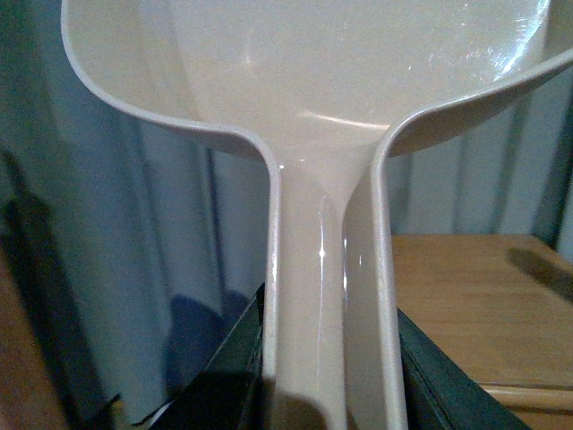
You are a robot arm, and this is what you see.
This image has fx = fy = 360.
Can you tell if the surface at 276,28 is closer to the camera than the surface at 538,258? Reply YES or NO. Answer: YES
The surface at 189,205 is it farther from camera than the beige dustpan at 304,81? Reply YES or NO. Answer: YES
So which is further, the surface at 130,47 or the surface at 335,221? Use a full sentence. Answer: Of the surface at 130,47 and the surface at 335,221, the one sitting further away is the surface at 130,47.
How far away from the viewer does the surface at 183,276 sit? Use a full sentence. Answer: The surface at 183,276 appears at a camera distance of 29.3 in.
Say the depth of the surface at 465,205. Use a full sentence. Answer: Measured from the camera, the surface at 465,205 is 29.1 in away.
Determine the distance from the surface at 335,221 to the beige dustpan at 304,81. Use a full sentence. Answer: The 3D distance between the surface at 335,221 and the beige dustpan at 304,81 comes to 4.0 in.
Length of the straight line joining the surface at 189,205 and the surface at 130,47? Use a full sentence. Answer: Between the surface at 189,205 and the surface at 130,47, the distance is 20.9 in.
